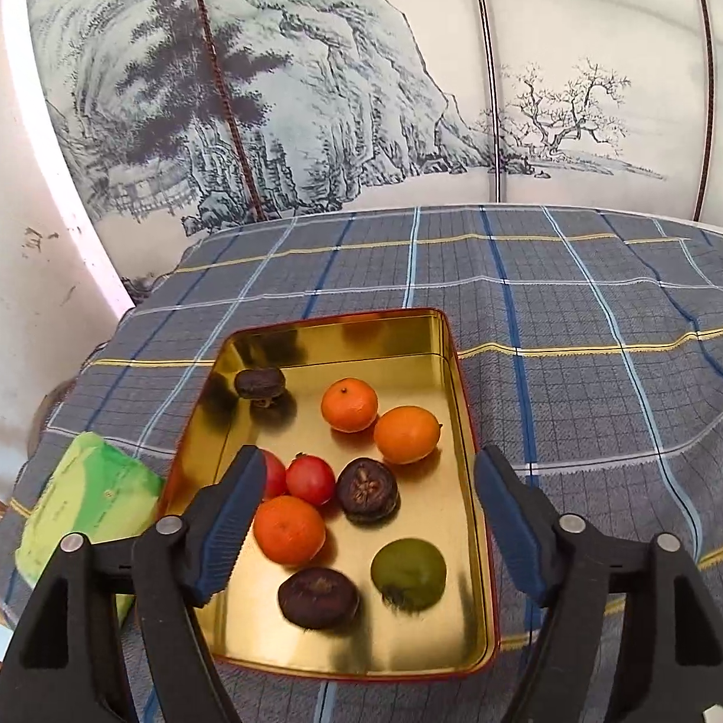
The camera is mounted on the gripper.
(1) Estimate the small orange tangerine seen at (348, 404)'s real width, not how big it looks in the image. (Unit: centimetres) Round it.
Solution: 4 centimetres
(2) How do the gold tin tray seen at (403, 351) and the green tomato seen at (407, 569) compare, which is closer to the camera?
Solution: the green tomato
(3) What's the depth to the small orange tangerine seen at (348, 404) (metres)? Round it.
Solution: 0.24 metres
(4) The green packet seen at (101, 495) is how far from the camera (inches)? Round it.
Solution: 7 inches
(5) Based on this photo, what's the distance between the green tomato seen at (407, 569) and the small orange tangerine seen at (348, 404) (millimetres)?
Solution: 117 millimetres
